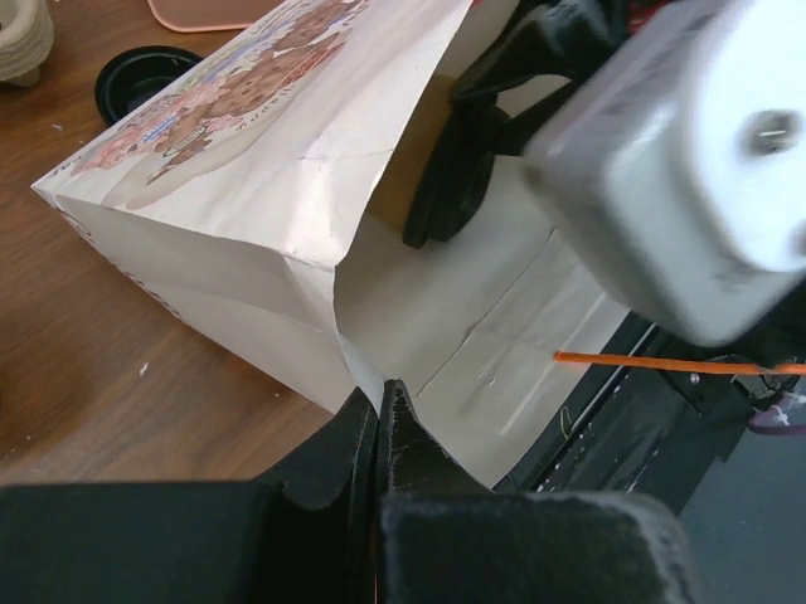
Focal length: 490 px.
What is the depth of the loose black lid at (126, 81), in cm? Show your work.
Physical size ≈ 7.1 cm
Edges: (96, 104), (174, 46)
Size in pixels = sqrt((174 - 96)^2 + (104 - 46)^2) = 97 px
Depth = focal length * physical size / size in pixels = 490 * 7.1 / 97 = 35.9 cm
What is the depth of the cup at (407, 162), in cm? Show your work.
Physical size ≈ 6.9 cm
Edges: (384, 220), (442, 76)
Size in pixels = sqrt((442 - 384)^2 + (220 - 76)^2) = 155 px
Depth = focal length * physical size / size in pixels = 490 * 6.9 / 155 = 21.8 cm
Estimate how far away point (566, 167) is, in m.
0.069
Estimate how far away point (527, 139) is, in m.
0.195
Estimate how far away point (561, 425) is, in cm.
41.1
